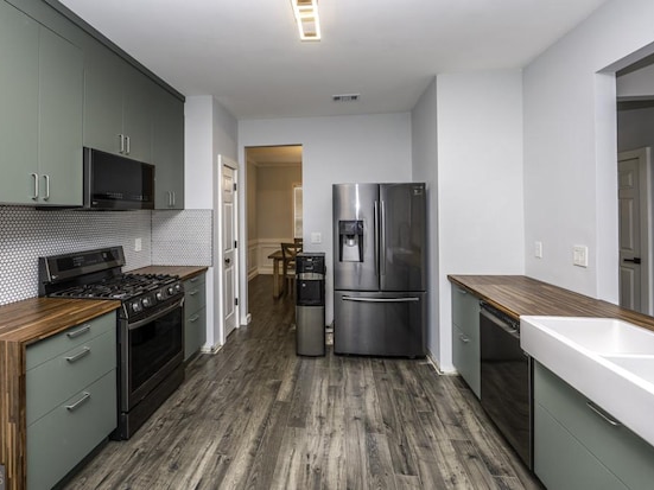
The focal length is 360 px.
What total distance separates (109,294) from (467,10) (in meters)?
2.81

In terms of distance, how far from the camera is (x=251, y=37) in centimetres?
246

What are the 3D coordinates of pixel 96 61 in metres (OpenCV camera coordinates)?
(-1.54, -1.23, 2.35)

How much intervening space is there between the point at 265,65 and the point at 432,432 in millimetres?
2963

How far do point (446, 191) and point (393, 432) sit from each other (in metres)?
1.98

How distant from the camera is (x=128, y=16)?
7.12 feet

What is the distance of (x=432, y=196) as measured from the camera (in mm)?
3417

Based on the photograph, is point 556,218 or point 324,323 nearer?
point 556,218

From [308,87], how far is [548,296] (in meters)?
2.63

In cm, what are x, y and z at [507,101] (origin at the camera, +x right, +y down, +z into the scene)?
(153, -122, 316)

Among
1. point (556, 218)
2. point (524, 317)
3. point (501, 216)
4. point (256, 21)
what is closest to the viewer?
point (524, 317)

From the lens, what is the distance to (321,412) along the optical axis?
256cm

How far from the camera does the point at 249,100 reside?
374 centimetres

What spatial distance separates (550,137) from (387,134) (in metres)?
1.92

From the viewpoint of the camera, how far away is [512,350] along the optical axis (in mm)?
2006

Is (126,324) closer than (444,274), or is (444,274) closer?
(126,324)

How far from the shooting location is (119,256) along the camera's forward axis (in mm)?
3016

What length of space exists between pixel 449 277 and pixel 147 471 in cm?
256

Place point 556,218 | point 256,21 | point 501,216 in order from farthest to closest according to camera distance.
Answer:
point 501,216 > point 556,218 > point 256,21

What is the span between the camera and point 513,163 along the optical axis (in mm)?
3160

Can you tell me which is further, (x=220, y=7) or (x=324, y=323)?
(x=324, y=323)

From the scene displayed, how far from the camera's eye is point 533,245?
119 inches

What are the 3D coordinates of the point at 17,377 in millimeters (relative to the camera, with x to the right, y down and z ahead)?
(-1260, 540, 1416)
